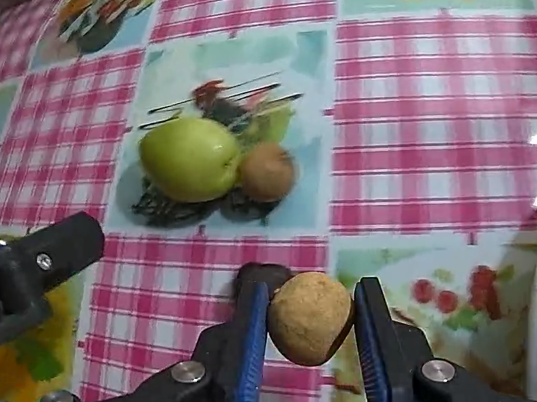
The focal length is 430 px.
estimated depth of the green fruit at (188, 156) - 0.180 meters
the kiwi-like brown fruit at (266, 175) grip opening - 0.024 meters
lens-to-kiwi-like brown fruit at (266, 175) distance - 0.182 meters
